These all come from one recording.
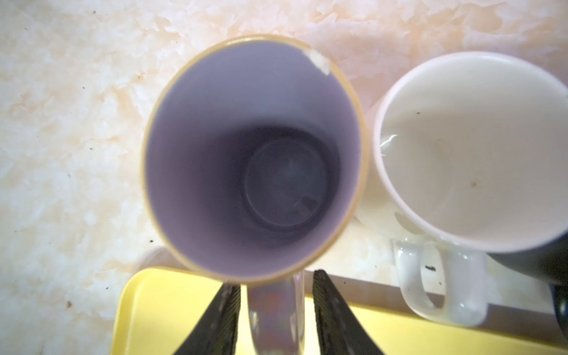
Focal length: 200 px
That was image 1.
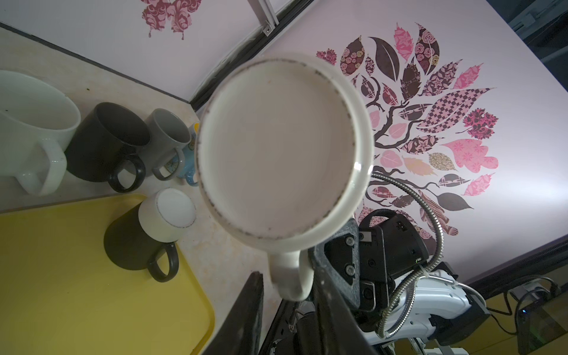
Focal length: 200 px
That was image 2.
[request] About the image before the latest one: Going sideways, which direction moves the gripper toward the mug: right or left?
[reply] Right.
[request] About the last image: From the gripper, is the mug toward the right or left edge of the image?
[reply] Left.
